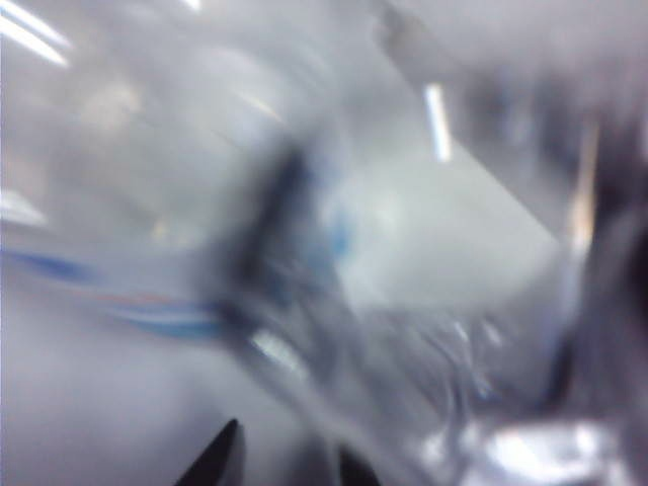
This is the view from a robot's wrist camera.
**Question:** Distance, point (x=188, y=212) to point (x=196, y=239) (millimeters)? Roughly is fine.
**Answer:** approx. 9 mm

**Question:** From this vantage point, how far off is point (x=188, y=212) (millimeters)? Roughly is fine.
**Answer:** approx. 137 mm

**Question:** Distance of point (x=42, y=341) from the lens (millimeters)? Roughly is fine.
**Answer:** approx. 127 mm

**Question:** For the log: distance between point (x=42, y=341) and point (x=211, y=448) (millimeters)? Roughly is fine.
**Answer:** approx. 72 mm

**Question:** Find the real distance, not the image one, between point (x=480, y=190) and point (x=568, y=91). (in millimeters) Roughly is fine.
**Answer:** approx. 48 mm

